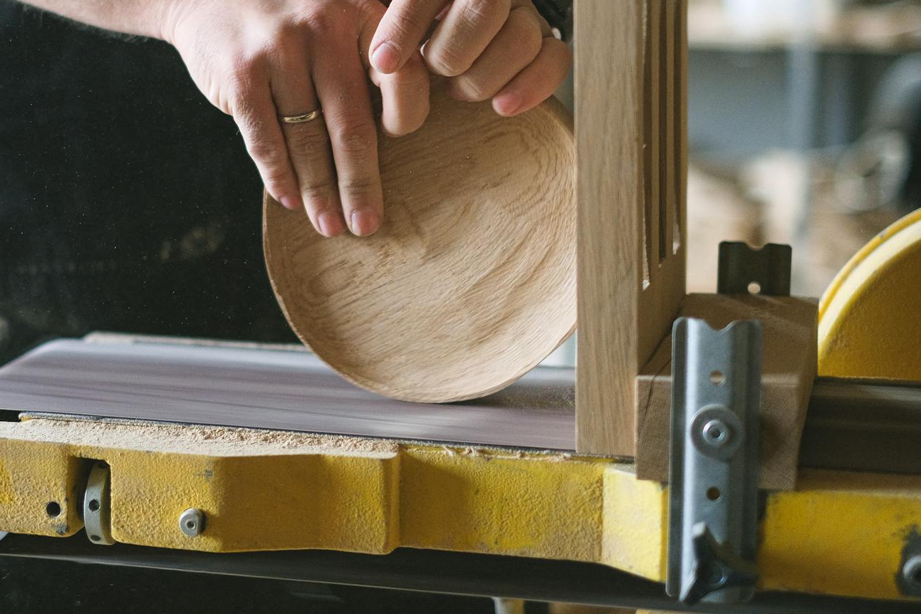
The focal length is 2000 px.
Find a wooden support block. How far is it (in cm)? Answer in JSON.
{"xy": [628, 191], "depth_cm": 95.8}
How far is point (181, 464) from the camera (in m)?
0.992
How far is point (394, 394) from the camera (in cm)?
109.8
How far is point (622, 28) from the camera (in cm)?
94.2
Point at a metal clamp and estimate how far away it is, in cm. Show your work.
Pixel: (714, 460)
Edges: (711, 599), (716, 331)
Apparent size = √((716 − 711)² + (599 − 331)²) = 268 px
Real size ≈ 12.5 cm
Distance from the camera = focal length × real size / apparent size = 2000 × 12.5 / 268 = 93.3 cm
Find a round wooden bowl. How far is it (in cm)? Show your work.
Pixel: (441, 259)
Edges: (324, 360), (573, 144)
Apparent size = √((573 − 324)² + (360 − 144)²) = 330 px
Real size ≈ 18.1 cm
Distance from the camera = focal length × real size / apparent size = 2000 × 18.1 / 330 = 109.7 cm
